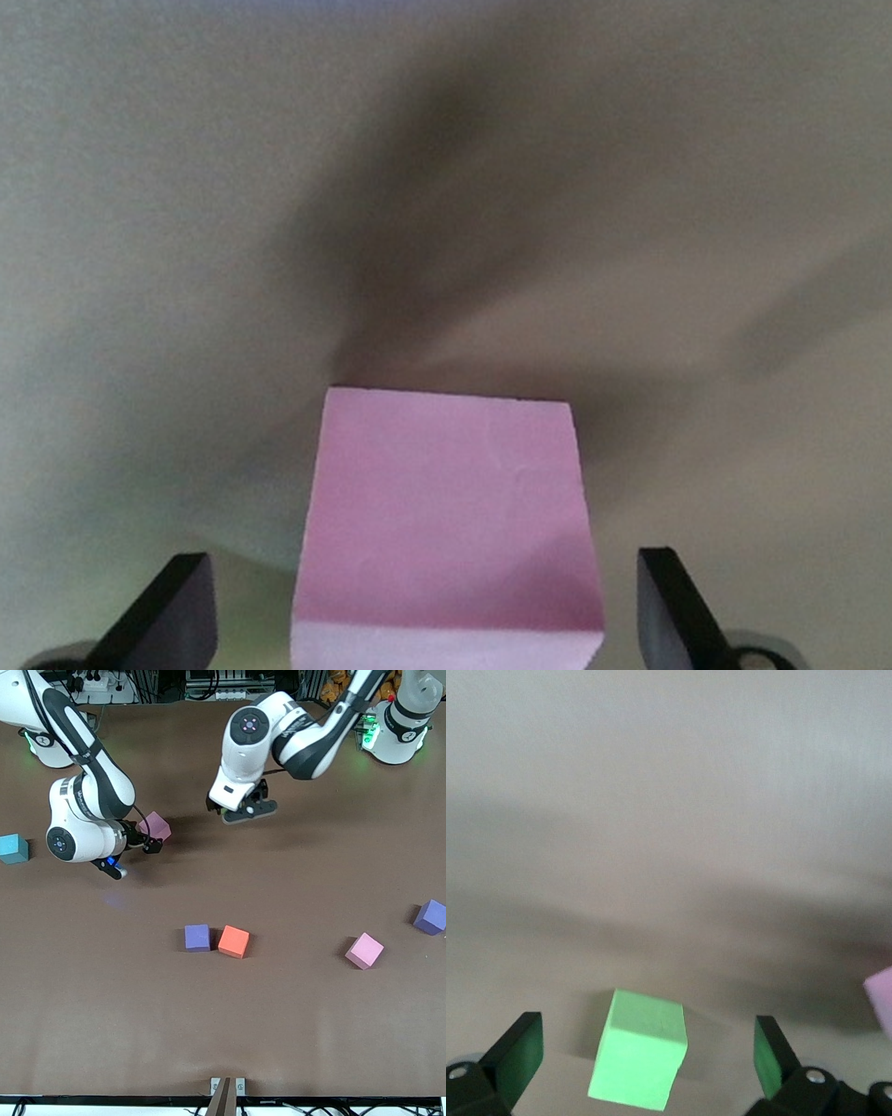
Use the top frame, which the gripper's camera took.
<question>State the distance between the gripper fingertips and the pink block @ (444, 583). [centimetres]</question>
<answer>2 centimetres</answer>
